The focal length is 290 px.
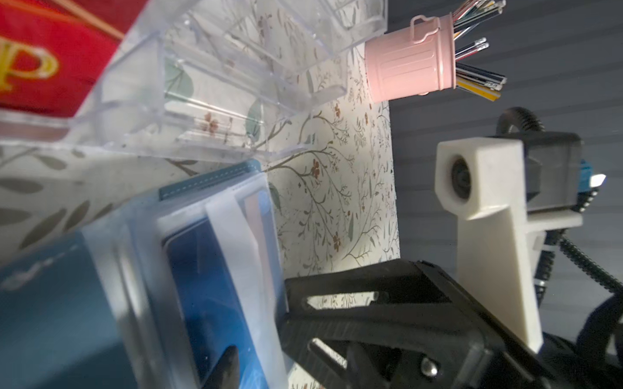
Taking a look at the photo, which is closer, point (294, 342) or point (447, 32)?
point (294, 342)

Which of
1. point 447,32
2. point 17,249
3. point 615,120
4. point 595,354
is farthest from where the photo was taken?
point 615,120

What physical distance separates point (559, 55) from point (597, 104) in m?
0.101

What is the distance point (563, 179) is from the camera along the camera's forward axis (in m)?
0.128

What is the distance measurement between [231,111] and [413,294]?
13.7 centimetres

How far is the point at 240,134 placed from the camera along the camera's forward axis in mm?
155

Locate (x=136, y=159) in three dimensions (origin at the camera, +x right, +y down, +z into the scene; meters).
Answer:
(-0.062, -0.012, 0.099)

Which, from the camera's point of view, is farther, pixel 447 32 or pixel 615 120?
pixel 615 120

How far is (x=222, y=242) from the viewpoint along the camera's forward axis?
0.100 m

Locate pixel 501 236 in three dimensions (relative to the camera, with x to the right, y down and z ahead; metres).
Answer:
(0.082, 0.017, 0.134)

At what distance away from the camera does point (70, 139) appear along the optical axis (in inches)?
3.05

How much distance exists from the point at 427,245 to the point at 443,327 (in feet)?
1.898

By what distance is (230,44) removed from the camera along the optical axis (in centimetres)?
15.1

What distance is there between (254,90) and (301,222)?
94mm

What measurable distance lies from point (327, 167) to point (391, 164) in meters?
0.375

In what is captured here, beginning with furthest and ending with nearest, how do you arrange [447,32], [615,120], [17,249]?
[615,120] → [447,32] → [17,249]

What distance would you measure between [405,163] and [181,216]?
0.639 meters

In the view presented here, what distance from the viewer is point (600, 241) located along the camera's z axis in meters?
0.551

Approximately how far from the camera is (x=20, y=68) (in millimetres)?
56

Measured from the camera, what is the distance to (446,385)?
0.403 feet

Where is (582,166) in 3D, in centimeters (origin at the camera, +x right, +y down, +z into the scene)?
(11.8, -1.1, 13.8)

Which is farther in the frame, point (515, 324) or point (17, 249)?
point (515, 324)

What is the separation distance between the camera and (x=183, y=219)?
87 millimetres
